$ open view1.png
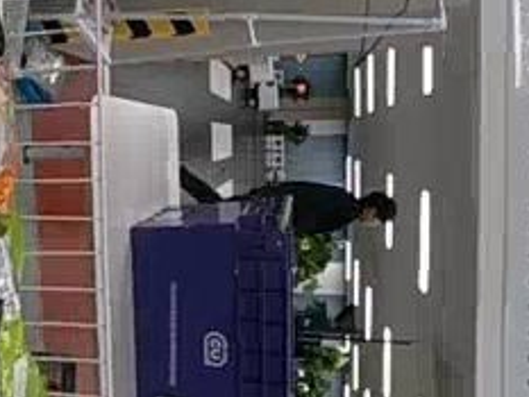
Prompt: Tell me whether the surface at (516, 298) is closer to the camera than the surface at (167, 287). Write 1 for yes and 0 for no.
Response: 1

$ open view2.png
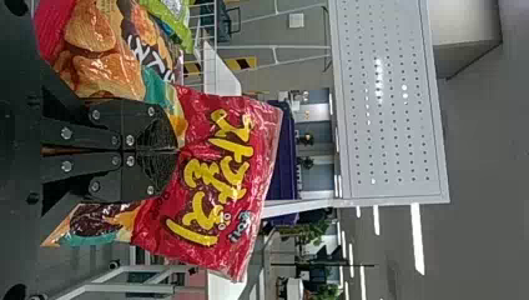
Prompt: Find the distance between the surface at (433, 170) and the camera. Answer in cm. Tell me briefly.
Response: Somewhere near 51.3 cm.

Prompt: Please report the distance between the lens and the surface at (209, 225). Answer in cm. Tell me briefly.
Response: Estimated at 23.2 cm.

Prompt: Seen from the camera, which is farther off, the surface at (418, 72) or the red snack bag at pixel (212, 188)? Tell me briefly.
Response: The surface at (418, 72) is the more distant one.

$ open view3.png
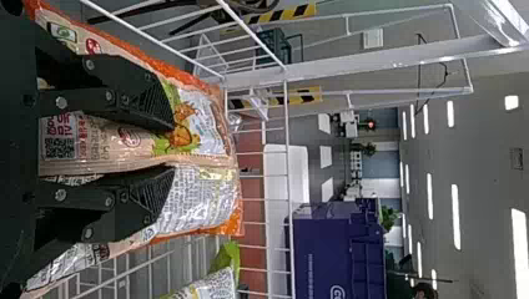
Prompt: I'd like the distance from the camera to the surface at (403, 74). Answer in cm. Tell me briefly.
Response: Around 174.9 cm.

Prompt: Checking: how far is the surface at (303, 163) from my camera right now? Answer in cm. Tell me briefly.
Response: 127.7 cm from the camera.

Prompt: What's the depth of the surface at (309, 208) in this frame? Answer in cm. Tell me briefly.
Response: 111.8 cm from the camera.

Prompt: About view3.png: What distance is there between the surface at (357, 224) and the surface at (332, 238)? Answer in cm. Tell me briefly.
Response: That's roughly 9.7 cm.

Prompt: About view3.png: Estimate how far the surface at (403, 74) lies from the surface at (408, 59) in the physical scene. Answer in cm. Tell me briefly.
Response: 172.6 cm or so.

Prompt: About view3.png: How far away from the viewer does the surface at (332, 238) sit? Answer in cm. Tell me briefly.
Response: Maybe 89.3 cm.

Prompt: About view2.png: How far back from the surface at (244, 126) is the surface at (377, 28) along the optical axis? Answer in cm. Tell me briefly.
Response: By about 29.3 cm.

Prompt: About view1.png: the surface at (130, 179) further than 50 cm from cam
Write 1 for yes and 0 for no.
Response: 1

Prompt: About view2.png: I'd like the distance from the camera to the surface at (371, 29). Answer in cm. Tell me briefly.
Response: Looks like 54.1 cm.

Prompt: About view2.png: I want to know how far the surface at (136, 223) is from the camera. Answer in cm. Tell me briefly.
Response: That's 22.9 cm.

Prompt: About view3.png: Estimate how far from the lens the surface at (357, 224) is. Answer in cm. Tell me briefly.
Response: Close to 85.6 cm.

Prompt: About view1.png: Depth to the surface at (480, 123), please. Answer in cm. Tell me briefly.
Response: Approximately 31.8 cm.

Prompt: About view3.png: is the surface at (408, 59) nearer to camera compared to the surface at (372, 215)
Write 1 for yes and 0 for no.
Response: 1

